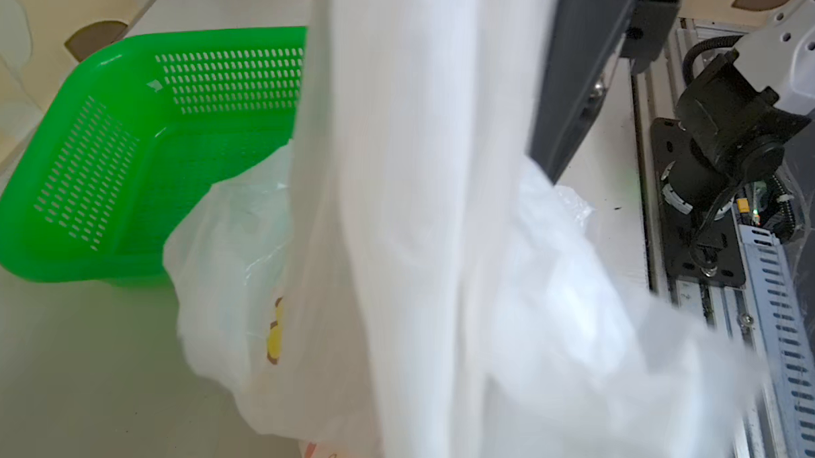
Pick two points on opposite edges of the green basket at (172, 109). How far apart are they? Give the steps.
True size ≈ 29.1 cm
Edges: (20, 276), (253, 29)
Size in the image = √((253 - 20)² + (276 - 29)²) = 340 px
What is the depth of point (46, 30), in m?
0.551
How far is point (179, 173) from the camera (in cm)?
49.1
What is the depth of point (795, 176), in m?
0.496
